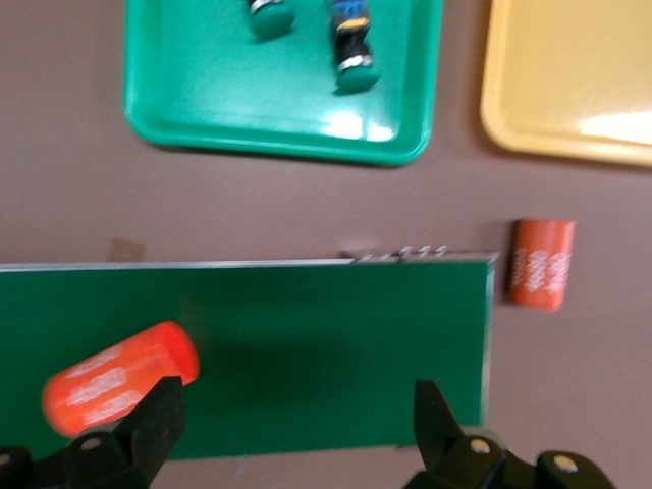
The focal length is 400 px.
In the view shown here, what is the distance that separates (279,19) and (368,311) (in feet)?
0.80

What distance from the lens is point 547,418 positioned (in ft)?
1.34

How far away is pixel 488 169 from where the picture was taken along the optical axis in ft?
1.22

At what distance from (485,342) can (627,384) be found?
22.1 centimetres

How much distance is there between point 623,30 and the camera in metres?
0.37

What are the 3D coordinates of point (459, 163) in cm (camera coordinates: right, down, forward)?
(12.3, -7.8, 36.9)

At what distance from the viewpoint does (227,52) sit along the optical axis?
1.102 ft

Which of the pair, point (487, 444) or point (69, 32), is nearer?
point (487, 444)

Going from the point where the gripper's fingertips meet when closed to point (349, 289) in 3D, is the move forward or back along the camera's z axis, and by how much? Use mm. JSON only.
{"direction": "forward", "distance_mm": 132}

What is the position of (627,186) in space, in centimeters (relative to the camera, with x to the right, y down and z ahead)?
(29.8, -5.9, 39.0)

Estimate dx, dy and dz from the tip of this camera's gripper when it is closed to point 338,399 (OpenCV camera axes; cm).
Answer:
(1.9, 5.9, 13.9)

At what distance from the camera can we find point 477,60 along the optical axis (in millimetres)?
360

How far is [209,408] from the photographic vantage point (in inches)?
11.50

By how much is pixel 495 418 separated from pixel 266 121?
36.8 centimetres

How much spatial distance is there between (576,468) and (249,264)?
0.759 ft

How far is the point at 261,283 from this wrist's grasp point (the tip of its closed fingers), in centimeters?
13.4

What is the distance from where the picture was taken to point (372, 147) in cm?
34.3

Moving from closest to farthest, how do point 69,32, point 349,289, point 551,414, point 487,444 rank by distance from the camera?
point 487,444
point 349,289
point 69,32
point 551,414

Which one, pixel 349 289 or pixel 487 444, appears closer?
pixel 487 444

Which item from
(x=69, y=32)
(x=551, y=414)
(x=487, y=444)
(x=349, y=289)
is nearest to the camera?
(x=487, y=444)

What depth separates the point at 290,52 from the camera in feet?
1.12

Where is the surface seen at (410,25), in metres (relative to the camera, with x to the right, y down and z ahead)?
(0.073, -0.197, 0.349)

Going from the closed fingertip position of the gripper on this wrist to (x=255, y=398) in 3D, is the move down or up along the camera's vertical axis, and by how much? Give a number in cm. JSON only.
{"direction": "down", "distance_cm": 5.5}

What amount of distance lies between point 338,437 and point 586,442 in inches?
11.57

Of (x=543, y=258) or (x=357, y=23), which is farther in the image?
(x=543, y=258)

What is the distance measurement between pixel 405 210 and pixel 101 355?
0.27 m

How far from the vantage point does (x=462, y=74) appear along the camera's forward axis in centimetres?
36.1
